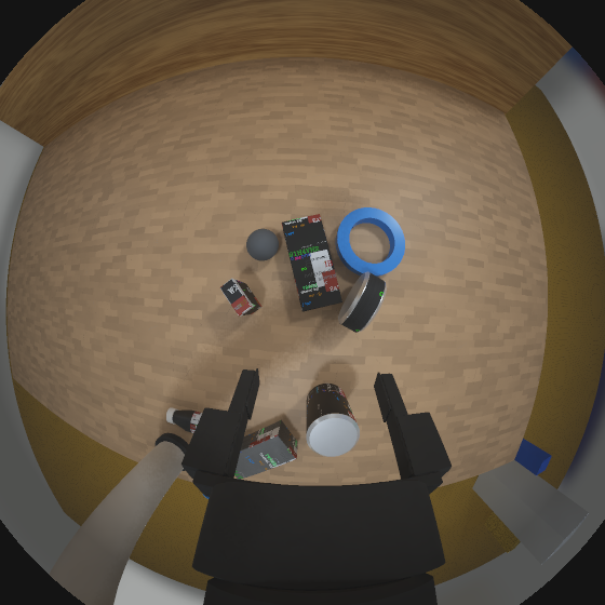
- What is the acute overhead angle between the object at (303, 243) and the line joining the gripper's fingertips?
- 75°
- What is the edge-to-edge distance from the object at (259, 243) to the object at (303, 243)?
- 1.1 cm
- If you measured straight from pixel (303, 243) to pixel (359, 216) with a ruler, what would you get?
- 10.3 cm
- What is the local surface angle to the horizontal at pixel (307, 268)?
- 0°
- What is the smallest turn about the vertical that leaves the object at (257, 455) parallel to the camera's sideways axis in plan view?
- 31°
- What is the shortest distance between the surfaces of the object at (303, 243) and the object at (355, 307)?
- 0.6 cm
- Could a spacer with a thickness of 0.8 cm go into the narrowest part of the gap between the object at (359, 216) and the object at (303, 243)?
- Yes
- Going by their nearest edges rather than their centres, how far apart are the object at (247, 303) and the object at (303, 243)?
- 6.2 cm
